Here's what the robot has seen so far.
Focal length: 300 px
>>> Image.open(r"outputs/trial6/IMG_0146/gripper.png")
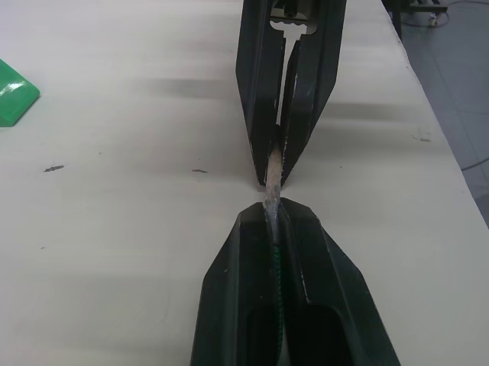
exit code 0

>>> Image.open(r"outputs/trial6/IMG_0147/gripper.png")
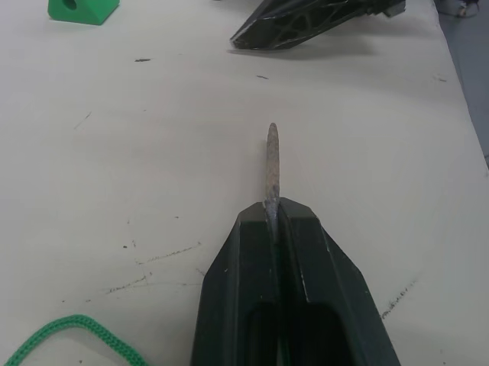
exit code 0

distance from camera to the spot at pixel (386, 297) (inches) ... 3.5
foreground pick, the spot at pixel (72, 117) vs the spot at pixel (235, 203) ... spot at pixel (235, 203)
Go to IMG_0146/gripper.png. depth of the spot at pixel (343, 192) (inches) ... 4.7
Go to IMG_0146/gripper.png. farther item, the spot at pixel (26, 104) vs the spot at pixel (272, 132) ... spot at pixel (26, 104)
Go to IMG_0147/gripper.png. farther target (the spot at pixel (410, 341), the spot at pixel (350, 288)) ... spot at pixel (410, 341)
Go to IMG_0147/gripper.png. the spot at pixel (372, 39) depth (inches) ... 6.9
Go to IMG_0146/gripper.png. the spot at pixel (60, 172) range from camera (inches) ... 5.2
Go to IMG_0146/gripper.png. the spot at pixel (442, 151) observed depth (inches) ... 5.2
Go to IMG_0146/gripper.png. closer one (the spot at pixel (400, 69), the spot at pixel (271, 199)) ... spot at pixel (271, 199)
